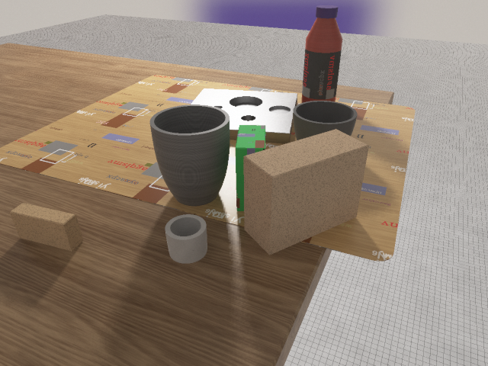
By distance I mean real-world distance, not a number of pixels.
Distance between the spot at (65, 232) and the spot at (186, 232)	0.10m
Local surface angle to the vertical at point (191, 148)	1 deg
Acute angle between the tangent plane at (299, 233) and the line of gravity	0 deg
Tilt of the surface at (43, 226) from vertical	0 deg
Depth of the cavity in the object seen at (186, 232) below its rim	0.02m
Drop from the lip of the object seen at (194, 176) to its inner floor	0.07m
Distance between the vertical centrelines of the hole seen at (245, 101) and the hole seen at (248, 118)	0.06m
